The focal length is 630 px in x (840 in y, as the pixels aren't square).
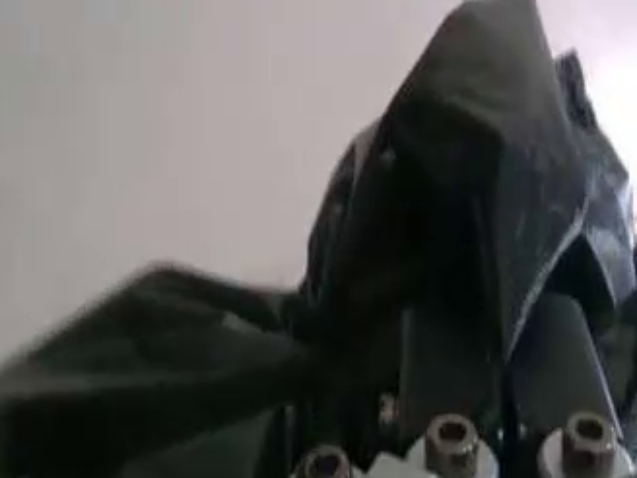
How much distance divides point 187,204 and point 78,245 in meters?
0.107

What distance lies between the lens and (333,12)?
0.571m

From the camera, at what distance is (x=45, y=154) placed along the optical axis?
483 millimetres

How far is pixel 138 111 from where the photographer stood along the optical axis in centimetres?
51.1

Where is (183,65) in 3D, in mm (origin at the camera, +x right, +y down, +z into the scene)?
(-100, -99, 506)

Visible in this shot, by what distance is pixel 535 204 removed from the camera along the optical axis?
4.44 inches

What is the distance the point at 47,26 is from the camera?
0.409 meters

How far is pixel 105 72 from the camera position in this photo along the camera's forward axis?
463 millimetres

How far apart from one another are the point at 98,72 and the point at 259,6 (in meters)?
0.125

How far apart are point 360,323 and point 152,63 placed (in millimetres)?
385

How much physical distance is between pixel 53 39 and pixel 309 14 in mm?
213

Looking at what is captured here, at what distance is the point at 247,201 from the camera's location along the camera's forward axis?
2.357 ft

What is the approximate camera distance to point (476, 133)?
0.116 meters

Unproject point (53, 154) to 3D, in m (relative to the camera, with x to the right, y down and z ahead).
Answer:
(-0.186, -0.044, 0.487)

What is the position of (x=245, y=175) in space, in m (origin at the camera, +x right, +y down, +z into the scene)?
(-0.073, -0.049, 0.682)

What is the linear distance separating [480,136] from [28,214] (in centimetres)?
47.1

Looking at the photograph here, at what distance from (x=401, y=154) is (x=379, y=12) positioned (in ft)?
1.679

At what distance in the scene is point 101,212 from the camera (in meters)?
0.571
